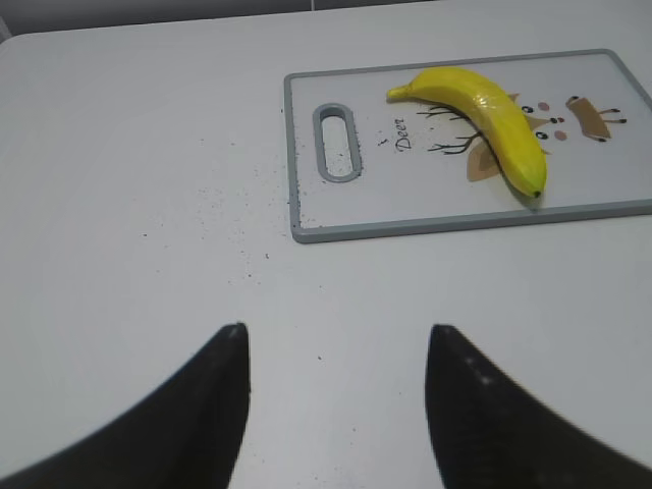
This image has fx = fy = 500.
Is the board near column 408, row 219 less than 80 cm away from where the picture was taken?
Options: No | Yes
Yes

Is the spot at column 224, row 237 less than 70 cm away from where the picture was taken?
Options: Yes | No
Yes

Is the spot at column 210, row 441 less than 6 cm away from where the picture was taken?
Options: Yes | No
No

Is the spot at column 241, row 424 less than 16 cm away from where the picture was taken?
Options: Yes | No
Yes

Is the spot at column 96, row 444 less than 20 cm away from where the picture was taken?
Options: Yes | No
Yes

